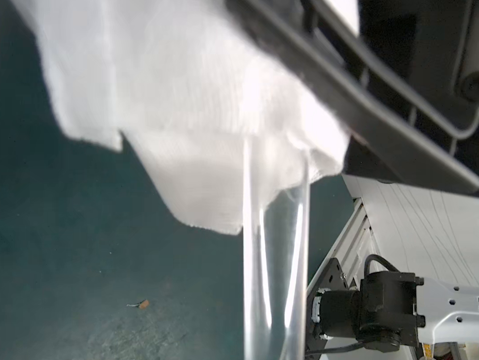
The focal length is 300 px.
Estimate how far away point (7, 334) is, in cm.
18.6
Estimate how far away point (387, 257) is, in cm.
71.6
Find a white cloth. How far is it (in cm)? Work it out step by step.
Position in the image: (169, 93)
Edge pixels: (64, 133), (229, 14)
Span in pixels = √((229 − 64)² + (133 − 14)²) = 203 px
True span ≈ 3.5 cm
Depth = focal length × true span ÷ span in pixels = 300 × 3.5 ÷ 203 = 5.2 cm
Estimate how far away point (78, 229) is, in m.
0.226
